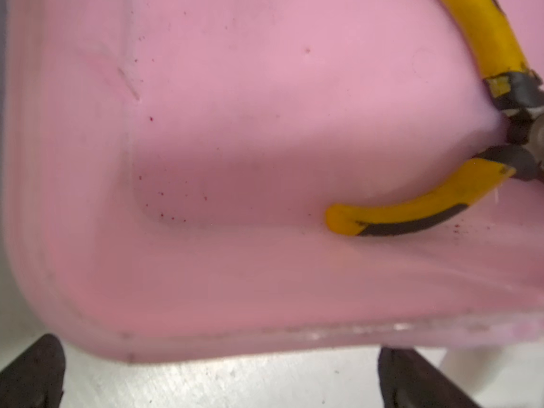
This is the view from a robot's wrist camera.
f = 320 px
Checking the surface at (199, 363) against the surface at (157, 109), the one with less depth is the surface at (157, 109).
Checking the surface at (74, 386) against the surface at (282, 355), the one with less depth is the surface at (74, 386).
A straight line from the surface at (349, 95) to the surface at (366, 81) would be 0.9 cm long.
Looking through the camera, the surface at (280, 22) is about 11.6 cm away.
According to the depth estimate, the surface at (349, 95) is 13.0 cm from the camera.
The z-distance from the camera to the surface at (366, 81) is 13.1 cm.
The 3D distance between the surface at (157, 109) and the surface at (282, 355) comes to 10.8 cm.
